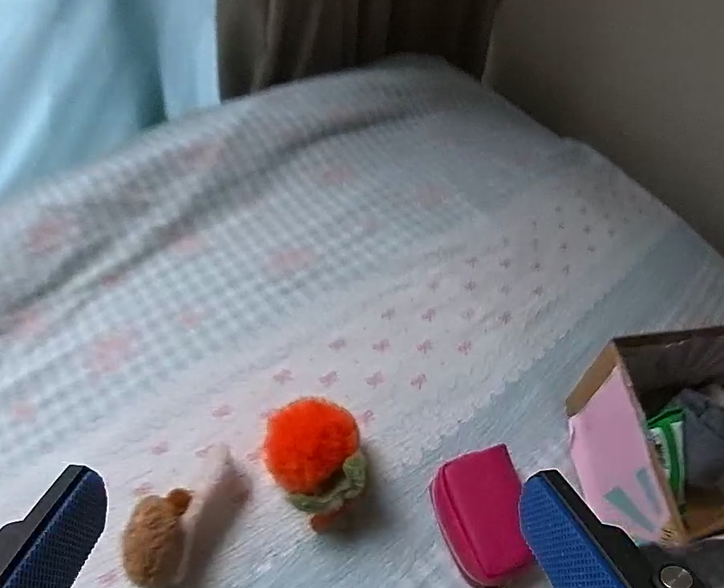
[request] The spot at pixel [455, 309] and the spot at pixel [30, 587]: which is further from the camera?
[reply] the spot at pixel [455, 309]
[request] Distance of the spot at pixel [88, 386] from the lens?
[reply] approximately 36.6cm
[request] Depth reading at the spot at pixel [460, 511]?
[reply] approximately 31.4cm
